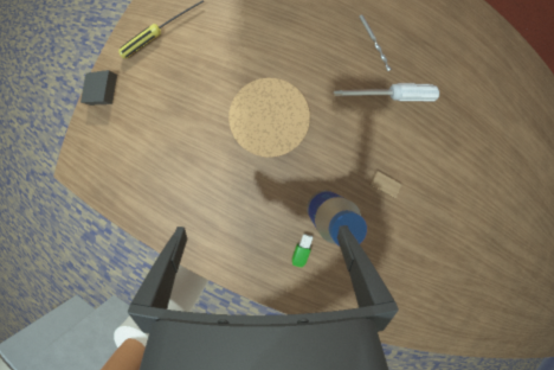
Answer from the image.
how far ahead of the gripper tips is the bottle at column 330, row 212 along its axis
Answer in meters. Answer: The bottle at column 330, row 212 is 0.046 meters ahead.
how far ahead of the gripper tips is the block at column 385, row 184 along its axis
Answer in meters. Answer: The block at column 385, row 184 is 0.122 meters ahead.
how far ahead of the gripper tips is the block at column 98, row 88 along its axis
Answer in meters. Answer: The block at column 98, row 88 is 0.190 meters ahead.
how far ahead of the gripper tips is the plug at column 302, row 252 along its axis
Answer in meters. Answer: The plug at column 302, row 252 is 0.087 meters ahead.
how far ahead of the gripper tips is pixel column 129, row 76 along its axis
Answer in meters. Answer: Pixel column 129, row 76 is 0.218 meters ahead.
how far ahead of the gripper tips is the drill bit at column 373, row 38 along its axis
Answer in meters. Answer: The drill bit at column 373, row 38 is 0.213 meters ahead.
